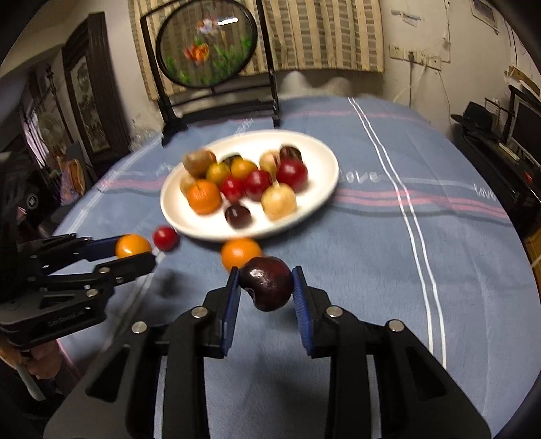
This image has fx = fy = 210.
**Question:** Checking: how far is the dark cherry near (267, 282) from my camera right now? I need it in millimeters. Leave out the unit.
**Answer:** 104

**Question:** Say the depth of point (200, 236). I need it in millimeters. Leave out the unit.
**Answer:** 203

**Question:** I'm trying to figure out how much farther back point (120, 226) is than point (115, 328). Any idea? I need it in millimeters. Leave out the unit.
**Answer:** 129

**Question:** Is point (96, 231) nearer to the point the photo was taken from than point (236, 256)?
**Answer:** No

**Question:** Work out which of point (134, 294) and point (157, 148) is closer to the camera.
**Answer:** point (134, 294)

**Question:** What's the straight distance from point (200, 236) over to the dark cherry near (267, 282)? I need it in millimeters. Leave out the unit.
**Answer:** 122

